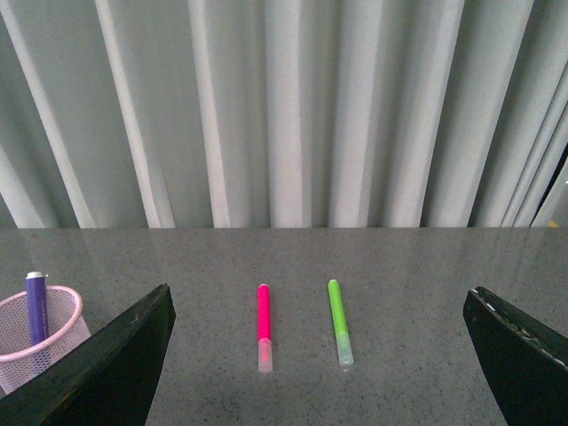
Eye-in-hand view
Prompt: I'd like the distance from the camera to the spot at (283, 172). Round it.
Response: About 61 centimeters from the camera.

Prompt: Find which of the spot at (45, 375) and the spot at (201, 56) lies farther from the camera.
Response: That's the spot at (201, 56).

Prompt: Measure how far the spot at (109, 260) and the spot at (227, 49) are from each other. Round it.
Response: Roughly 38 centimeters in a straight line.

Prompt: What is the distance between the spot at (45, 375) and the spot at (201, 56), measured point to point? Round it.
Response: That's roughly 51 centimeters.

